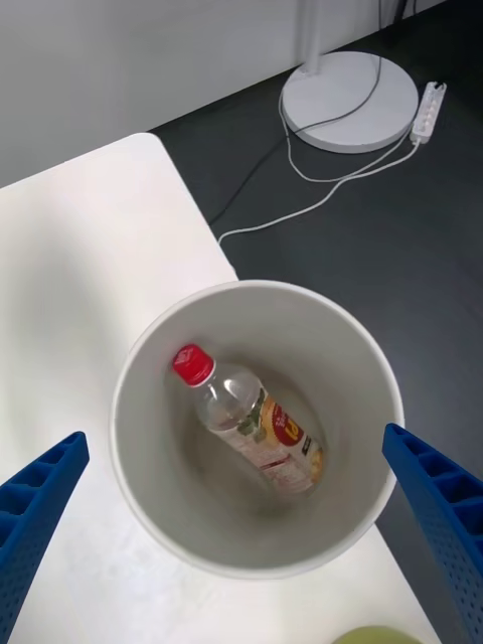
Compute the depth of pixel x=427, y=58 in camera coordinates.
71.8 in

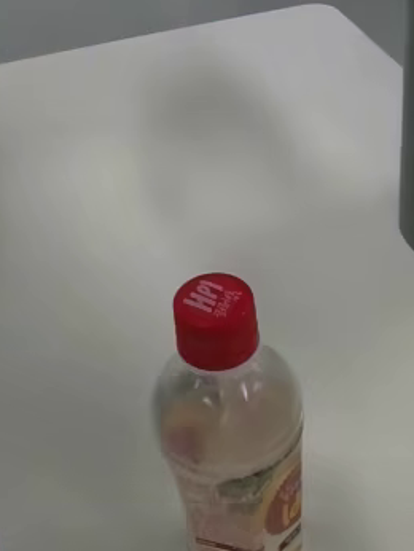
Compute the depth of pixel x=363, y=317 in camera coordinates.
19.8 in

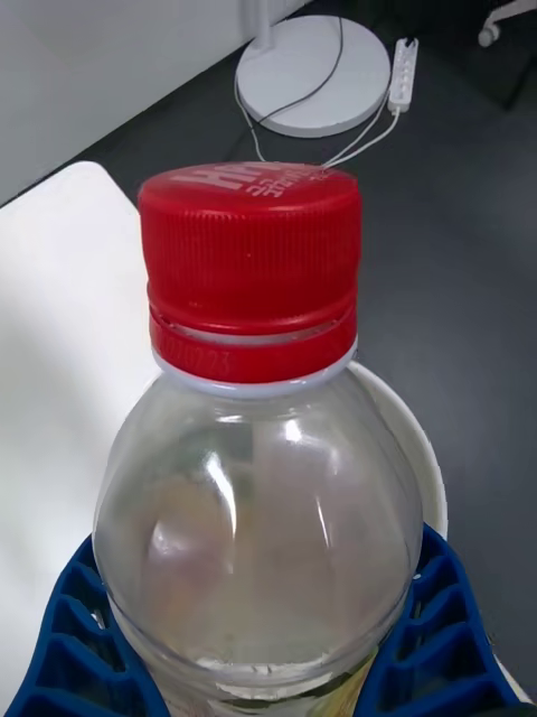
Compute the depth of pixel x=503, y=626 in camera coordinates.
39.3 in

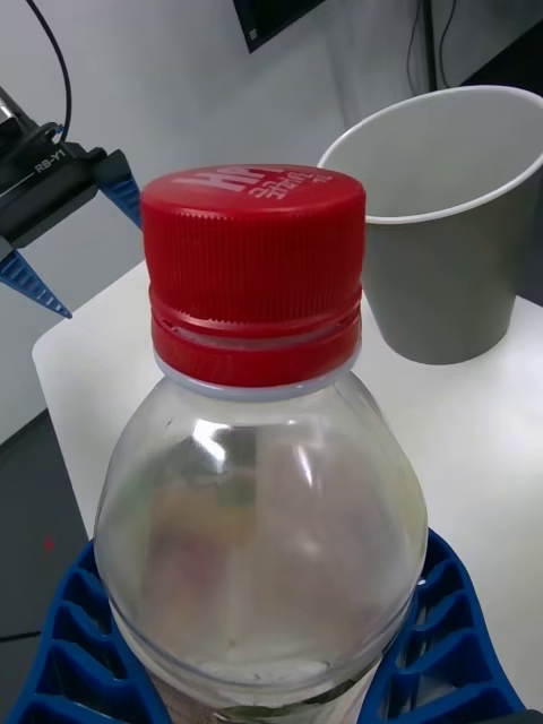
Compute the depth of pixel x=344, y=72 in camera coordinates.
75.4 in

